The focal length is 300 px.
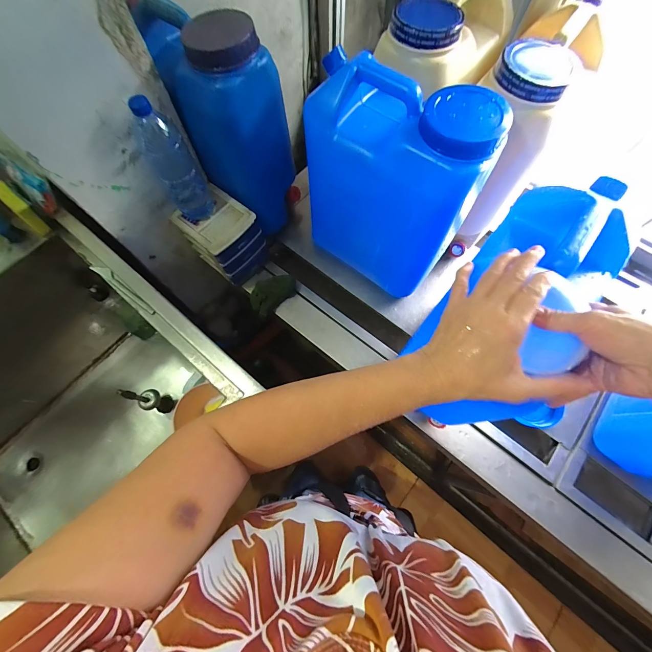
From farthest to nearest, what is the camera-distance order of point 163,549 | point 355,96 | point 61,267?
point 61,267 > point 355,96 > point 163,549

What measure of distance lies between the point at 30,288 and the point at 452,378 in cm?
88.4

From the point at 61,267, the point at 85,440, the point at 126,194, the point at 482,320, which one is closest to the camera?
the point at 482,320

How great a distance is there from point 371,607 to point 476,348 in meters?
0.197

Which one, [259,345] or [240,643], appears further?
[259,345]

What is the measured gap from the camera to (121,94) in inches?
20.06

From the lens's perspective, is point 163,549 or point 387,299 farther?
point 387,299

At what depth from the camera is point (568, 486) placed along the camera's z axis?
2.134 feet

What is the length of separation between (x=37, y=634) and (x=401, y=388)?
0.807 ft

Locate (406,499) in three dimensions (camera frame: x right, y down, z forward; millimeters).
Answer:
(332, 716, 1252)

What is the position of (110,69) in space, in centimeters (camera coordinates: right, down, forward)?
(-34.0, -40.4, 47.9)

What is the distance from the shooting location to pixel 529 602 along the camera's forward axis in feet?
3.767

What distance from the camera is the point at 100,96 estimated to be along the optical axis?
1.606 ft

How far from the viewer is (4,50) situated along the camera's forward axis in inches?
14.60

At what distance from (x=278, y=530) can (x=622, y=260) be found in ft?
1.665

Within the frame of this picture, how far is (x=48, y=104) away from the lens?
445 mm

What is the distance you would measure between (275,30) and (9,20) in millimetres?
749

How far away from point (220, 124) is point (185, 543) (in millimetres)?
675

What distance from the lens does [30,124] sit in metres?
0.438

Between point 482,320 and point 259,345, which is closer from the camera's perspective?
point 482,320

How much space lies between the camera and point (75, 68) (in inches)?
17.39

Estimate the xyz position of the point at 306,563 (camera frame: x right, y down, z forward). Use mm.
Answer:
(-13, 159, 203)

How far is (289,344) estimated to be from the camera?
129.3cm
